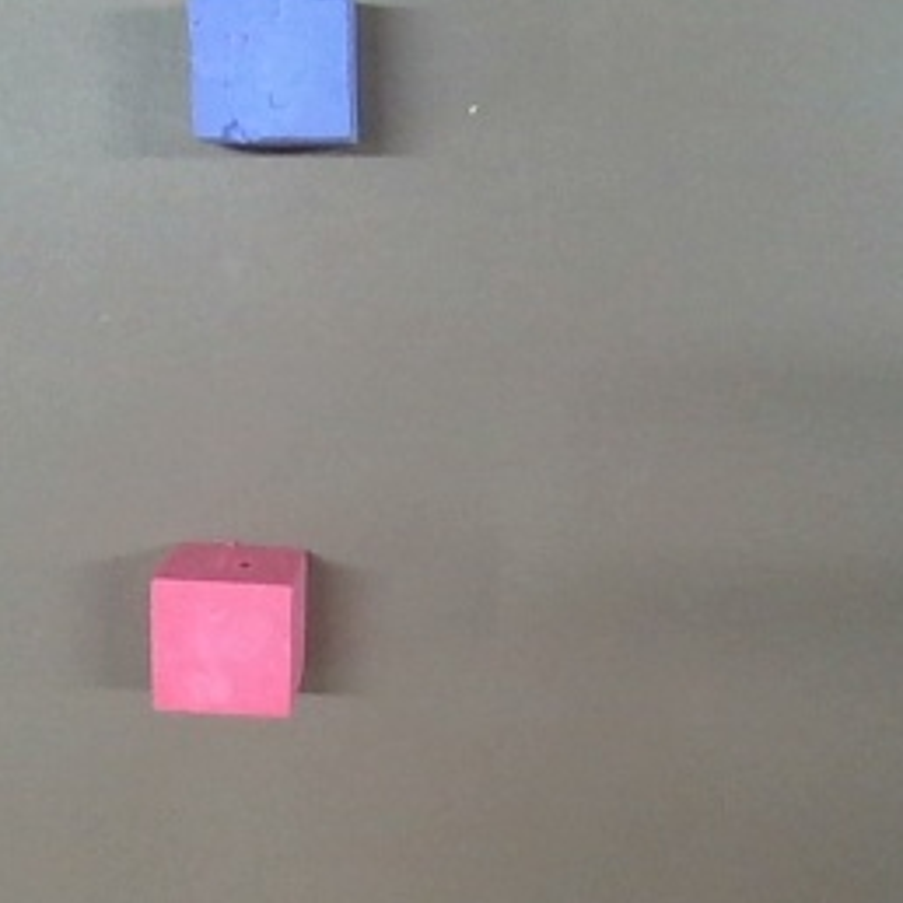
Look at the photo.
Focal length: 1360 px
Question: How wide must the gripper open to fit around the red-pink cube seen at (229, 631)?
[1] 0.137 m
[2] 0.032 m
[3] 0.067 m
Answer: [3]

Question: Please tell me the depth of the purple-blue cube seen at (274, 57) as seen from the camera.
[1] 0.274 m
[2] 0.518 m
Answer: [2]

Question: What distance separates the red-pink cube seen at (229, 631) from the camera?
[1] 0.986 m
[2] 0.572 m
Answer: [2]

